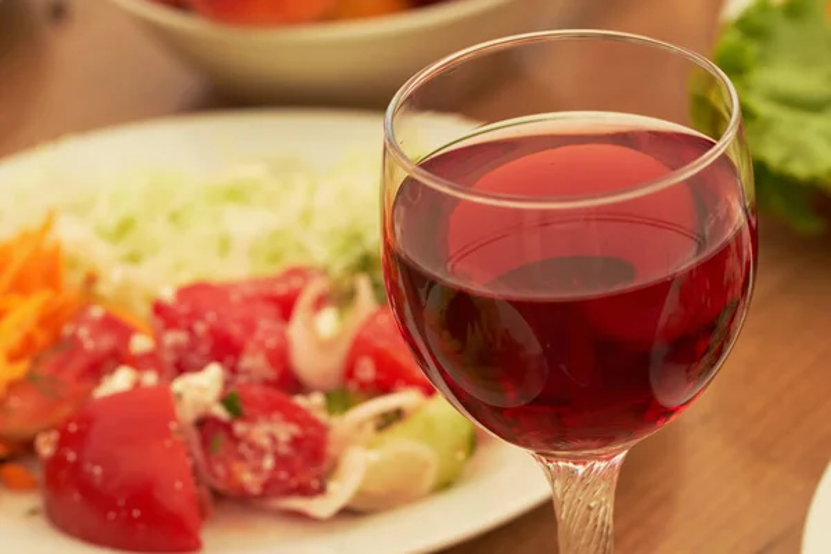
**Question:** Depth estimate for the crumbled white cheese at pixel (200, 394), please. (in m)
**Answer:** 0.441 meters

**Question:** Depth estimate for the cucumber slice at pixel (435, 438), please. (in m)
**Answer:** 0.434 meters

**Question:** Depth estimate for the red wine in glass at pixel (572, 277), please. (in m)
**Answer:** 0.319 meters

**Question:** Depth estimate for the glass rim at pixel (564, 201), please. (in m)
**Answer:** 0.311 meters

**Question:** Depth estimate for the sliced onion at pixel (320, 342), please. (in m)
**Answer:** 0.471 meters

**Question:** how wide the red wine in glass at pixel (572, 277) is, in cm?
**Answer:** 6.6 centimeters

